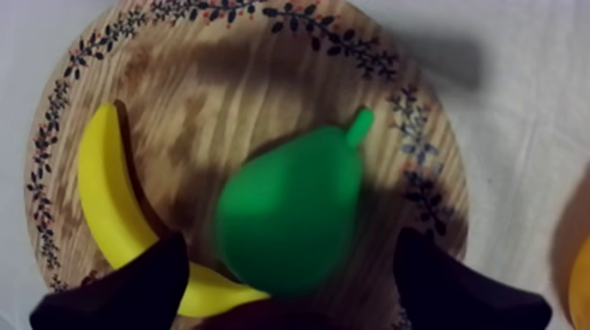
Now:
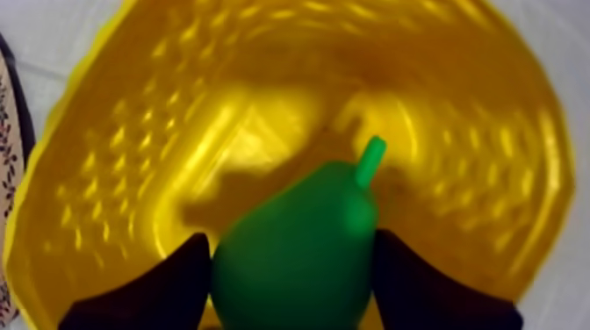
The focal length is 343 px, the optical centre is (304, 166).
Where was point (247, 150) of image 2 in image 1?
out of view
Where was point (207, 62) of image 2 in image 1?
out of view
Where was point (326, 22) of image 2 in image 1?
out of view
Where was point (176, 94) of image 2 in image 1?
out of view
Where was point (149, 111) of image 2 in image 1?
out of view
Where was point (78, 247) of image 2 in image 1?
out of view
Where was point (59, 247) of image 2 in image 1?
out of view
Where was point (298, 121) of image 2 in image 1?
out of view
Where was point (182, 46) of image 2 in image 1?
out of view
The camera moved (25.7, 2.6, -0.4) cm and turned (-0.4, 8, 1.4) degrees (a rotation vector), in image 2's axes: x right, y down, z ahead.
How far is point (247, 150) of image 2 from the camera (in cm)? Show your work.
Match in image 1: out of view, so can't triangulate
Estimated depth ≈ 19.7 cm
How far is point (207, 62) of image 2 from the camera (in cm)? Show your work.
Match in image 1: out of view, so can't triangulate
Estimated depth ≈ 16.1 cm
